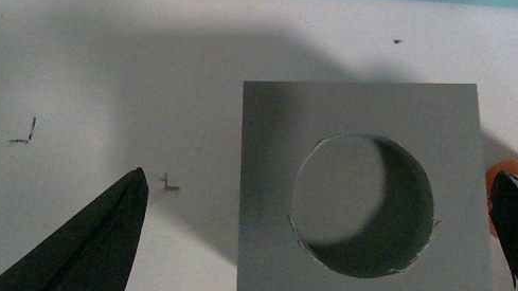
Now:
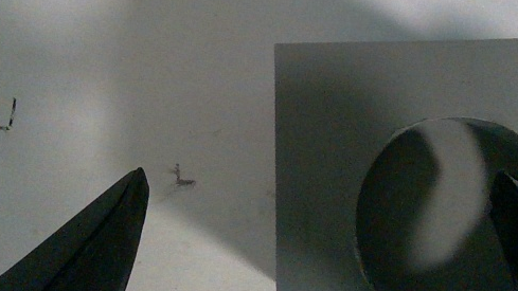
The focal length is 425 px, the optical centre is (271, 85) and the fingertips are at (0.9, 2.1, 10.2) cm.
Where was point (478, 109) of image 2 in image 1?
[377, 128]
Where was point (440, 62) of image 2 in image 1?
[354, 97]
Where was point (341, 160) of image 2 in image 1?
[285, 160]
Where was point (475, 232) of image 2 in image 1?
[375, 213]
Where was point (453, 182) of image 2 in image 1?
[362, 178]
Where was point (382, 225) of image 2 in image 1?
[313, 207]
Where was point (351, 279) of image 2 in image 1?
[290, 242]
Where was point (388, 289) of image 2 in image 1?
[317, 251]
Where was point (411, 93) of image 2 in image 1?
[334, 117]
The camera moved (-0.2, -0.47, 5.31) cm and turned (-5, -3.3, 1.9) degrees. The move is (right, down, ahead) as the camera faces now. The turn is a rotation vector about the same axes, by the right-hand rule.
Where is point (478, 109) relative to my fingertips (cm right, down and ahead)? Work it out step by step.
Same point in image 1: (377, 128)
Lens distortion: small
Corrected for the turn = (377, 128) rotated by (5, 3.3, -1.9) degrees = (404, 87)
Disparity in x = 404 - 478 = -74 px
Pixels from centre = 404 - 271 = 133 px
Depth = (focal length · move right - pixels from centre · move ahead) / disparity = (425 · (-0.2) - 133 · 5.31) / (-74) = (-85 - 706.23) / (-74) = -791.23 / (-74) = 10.7 cm
Right of the camera = (x - centre x) · depth / focal length = (478 - 271) · 10.7 / 425 = 5.2 cm
Down from the camera = (y - centre y) · depth / focal length = (109 - 85) · 10.7 / 425 = 0.6 cm
From the fingertips = (right, down, depth) - fingertips = (5.2, 0.6, 10.7) - (0.9, 2.1, 10.2) = (4.3, -1.5, 0.5) cm
Is that point where the fingertips would close? maybe
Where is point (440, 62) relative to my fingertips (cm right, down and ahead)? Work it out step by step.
Same point in image 1: (354, 97)
Lens distortion: small
Corrected for the turn = (354, 97) rotated by (5, 3.3, -1.9) degrees = (380, 57)
Disparity in x = 380 - 440 = -60 px
Pixels from centre = 380 - 271 = 109 px
Depth = (focal length · move right - pixels from centre · move ahead) / disparity = (425 · (-0.2) - 109 · 5.31) / (-60) = (-85 - 578.79) / (-60) = -663.79 / (-60) = 11.1 cm
Right of the camera = (x - centre x) · depth / focal length = (440 - 271) · 11.1 / 425 = 4.4 cm
Down from the camera = (y - centre y) · depth / focal length = (62 - 85) · 11.1 / 425 = -0.6 cm
From the fingertips = (right, down, depth) - fingertips = (4.4, -0.6, 11.1) - (0.9, 2.1, 10.2) = (3.5, -2.7, 0.9) cm
Is that point where the fingertips would close? no
